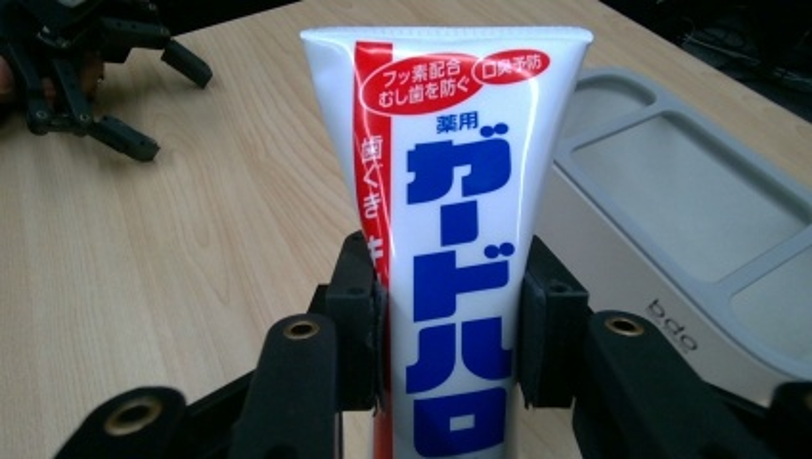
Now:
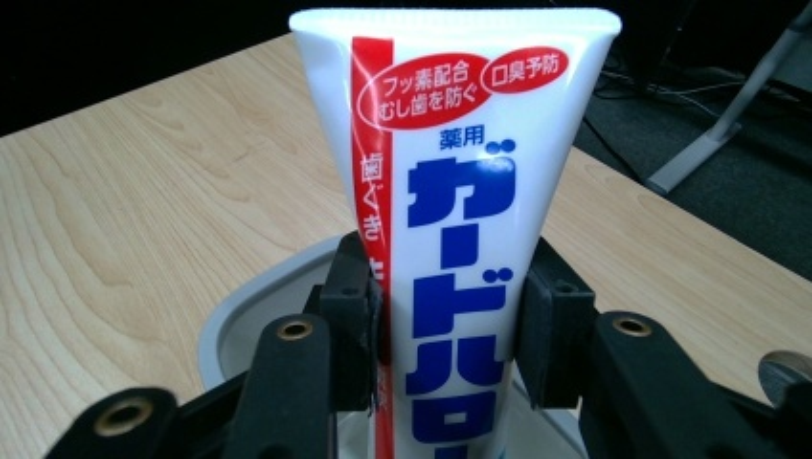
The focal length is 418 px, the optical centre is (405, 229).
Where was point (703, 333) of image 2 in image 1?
out of view
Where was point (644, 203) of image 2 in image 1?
[801, 132]
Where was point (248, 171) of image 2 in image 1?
hidden
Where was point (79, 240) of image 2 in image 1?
[305, 99]
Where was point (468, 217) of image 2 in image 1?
moved
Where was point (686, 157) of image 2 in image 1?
hidden
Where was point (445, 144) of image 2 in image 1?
moved
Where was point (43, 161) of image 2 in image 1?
[266, 40]
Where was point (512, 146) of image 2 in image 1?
moved
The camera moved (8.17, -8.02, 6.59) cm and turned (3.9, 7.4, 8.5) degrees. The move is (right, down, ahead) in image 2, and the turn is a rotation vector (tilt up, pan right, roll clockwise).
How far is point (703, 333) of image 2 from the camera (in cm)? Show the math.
Same point in image 1: out of view, so can't triangulate
Depth ≈ 25.6 cm
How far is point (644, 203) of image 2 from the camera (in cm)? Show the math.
Same point in image 1: (801, 132)
Lens distortion: small
Corrected for the turn = (801, 132) rotated by (-3.9, -7.4, -8.5) degrees = (690, 123)
Disparity in y = 123 - 203 = -80 px
Pixels from centre = 123 - 229 = -106 px
Depth = (focal length × move down - pixels from centre × move ahead) / disparity = (418 × (-8.02) - (-106) × 6.59) / (-80) = (-3352.36 - (-698.54)) / (-80) = -2653.82 / (-80) = 33.2 cm
